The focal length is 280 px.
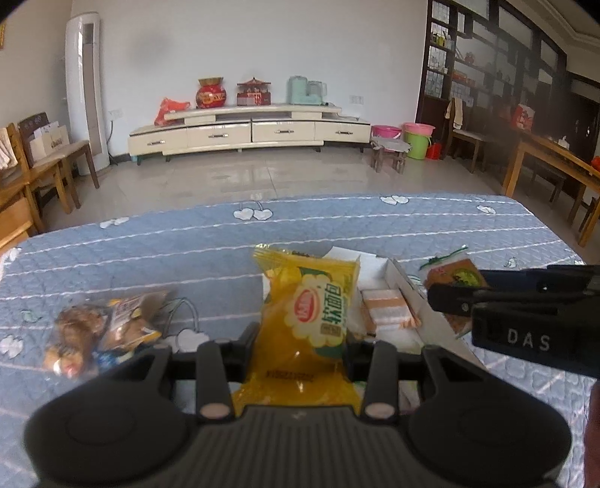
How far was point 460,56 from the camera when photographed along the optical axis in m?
2.03

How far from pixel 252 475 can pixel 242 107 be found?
249.1 cm

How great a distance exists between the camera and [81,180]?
1853mm

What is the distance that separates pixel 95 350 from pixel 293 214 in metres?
0.36

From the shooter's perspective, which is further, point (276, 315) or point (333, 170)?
point (333, 170)

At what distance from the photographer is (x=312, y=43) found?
6.354 ft

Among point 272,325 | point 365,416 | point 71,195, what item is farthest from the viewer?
point 71,195

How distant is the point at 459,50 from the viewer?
6.524ft

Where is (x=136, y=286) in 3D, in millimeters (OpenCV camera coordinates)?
(-207, 24, 316)

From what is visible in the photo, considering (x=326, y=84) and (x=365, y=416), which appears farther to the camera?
(x=326, y=84)

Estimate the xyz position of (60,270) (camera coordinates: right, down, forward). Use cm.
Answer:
(-37.8, 0.5, 32.5)

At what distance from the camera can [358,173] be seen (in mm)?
2081

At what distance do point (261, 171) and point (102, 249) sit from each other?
178.2 cm

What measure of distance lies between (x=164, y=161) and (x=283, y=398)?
261.8 centimetres

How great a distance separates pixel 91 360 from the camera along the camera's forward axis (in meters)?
0.22

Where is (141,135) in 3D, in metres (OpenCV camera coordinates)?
(-1.372, -1.140, 1.965)

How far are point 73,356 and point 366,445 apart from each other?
28.8 centimetres

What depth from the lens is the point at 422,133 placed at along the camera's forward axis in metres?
2.35

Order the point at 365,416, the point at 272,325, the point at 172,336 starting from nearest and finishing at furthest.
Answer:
1. the point at 365,416
2. the point at 272,325
3. the point at 172,336

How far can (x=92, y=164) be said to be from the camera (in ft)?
5.35

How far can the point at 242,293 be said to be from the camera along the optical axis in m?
0.32

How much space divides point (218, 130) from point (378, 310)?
2.33m
